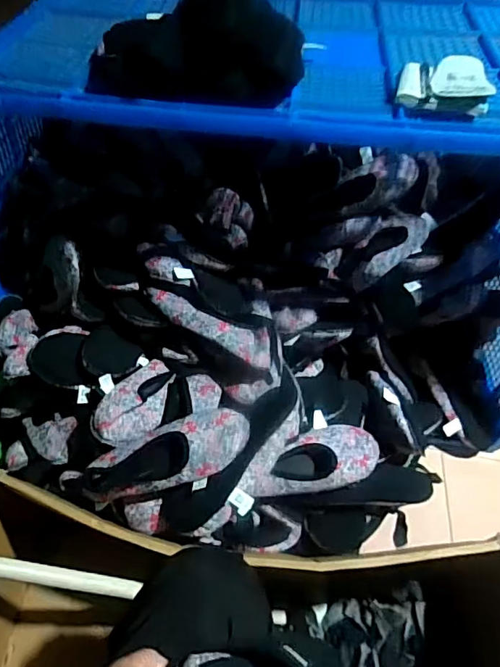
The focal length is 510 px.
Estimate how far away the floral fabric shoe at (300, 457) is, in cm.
72.6
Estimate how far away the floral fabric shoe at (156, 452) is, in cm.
70.9
